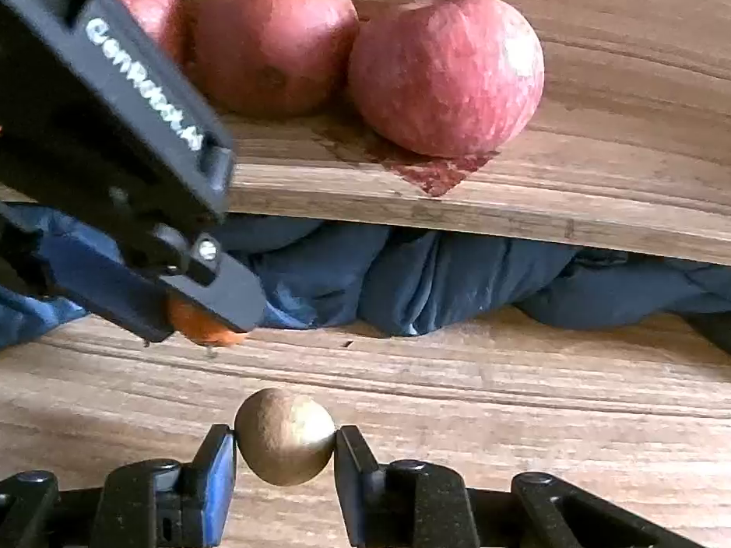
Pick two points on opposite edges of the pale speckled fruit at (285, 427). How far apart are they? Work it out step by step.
Actual span ~ 2.4 cm
Edge pixels: (270, 484), (295, 394)
Span in the image = sqrt((295 - 270)**2 + (484 - 394)**2) = 93 px
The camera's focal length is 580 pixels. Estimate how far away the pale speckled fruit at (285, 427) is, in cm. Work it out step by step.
Depth = focal length * actual span / span in the image = 580 * 2.4 / 93 = 15.0 cm
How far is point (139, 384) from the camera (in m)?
0.22
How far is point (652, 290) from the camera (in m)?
0.21
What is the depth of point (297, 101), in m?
0.21
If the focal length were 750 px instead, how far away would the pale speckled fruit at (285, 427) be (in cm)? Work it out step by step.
Depth = focal length * actual span / span in the image = 750 * 2.4 / 93 = 19.4 cm
